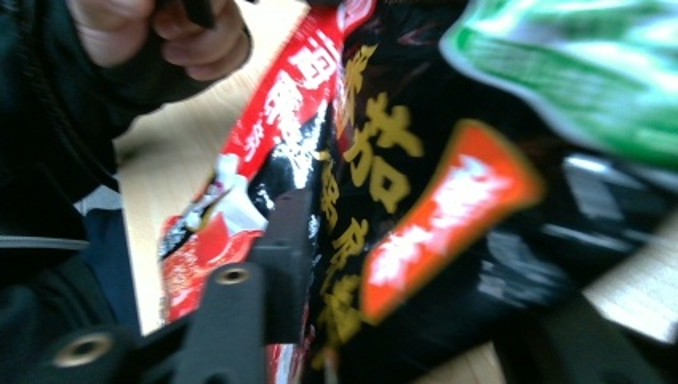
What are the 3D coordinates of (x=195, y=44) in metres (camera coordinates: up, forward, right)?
(0.080, 0.185, -0.076)

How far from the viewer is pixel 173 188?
272mm

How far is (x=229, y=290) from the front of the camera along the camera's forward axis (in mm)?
68

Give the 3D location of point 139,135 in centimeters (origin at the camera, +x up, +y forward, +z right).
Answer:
(5.8, 34.7, -19.9)

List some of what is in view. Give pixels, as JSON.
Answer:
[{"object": "bag", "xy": [400, 160]}]

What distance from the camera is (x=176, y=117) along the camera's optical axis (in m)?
0.346

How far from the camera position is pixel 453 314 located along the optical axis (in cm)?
6.2

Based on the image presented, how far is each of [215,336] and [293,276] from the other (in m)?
0.025

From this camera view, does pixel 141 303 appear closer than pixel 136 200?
Yes

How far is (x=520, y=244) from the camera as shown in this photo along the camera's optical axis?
5.6cm

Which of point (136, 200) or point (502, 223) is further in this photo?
point (136, 200)

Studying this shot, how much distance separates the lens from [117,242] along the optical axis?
12.25 inches

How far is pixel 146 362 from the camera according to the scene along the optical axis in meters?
0.062

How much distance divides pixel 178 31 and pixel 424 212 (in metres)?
0.169

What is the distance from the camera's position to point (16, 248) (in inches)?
10.97

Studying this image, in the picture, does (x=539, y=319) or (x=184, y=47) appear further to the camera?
(x=184, y=47)

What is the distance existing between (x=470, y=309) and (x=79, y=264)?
344 mm

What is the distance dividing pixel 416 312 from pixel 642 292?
0.405ft
